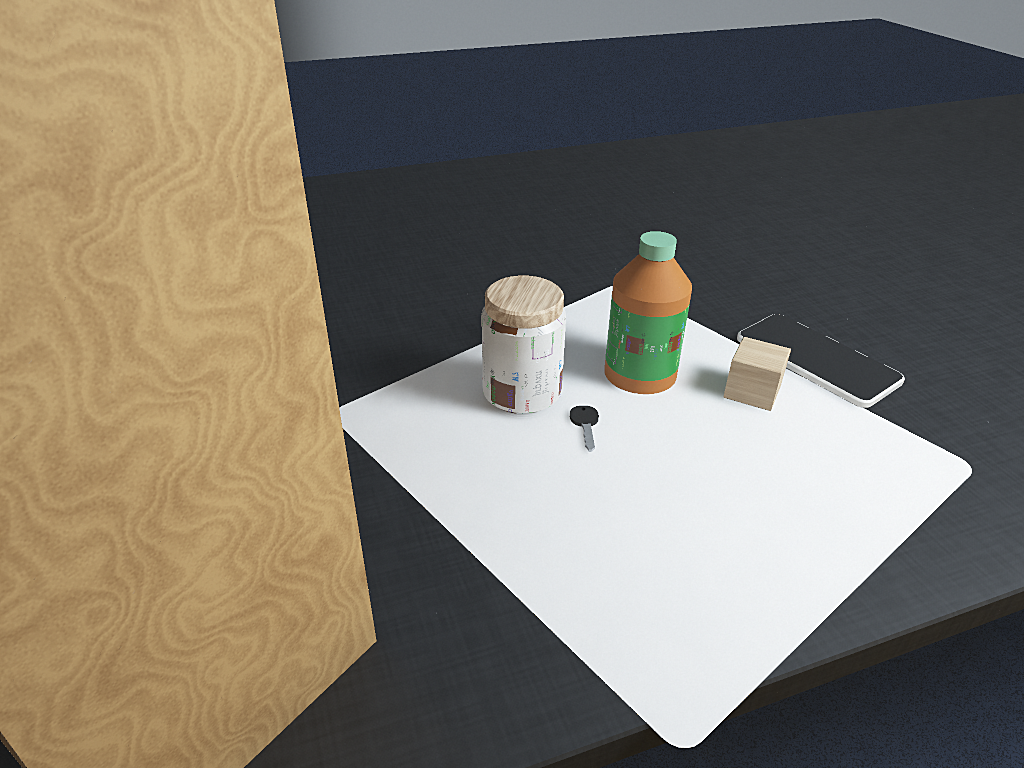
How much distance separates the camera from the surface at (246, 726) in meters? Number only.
0.400

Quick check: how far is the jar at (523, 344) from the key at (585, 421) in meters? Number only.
0.092

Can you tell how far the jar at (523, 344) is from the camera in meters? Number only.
0.612

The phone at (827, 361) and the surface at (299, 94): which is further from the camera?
surface at (299, 94)

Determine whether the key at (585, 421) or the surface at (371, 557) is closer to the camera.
surface at (371, 557)

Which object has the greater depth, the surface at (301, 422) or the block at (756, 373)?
block at (756, 373)

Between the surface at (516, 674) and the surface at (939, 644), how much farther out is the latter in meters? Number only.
0.852

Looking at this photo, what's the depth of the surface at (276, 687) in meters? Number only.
0.409

